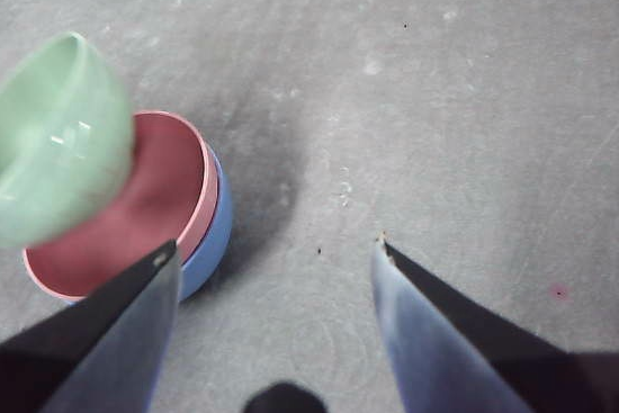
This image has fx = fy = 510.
Is the green bowl located at (37, 150) further left than the gripper is? Return JSON.

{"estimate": true}

How far must the arm move sideways so the gripper is aligned with the red bowl located at (120, 220) (centimeters)? No need to be exact. Return JSON. Positive means right.

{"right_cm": -13}

how far ahead along the gripper direction is the green bowl located at (37, 150)
Answer in centimeters. No need to be exact. Return JSON.

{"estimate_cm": 14}

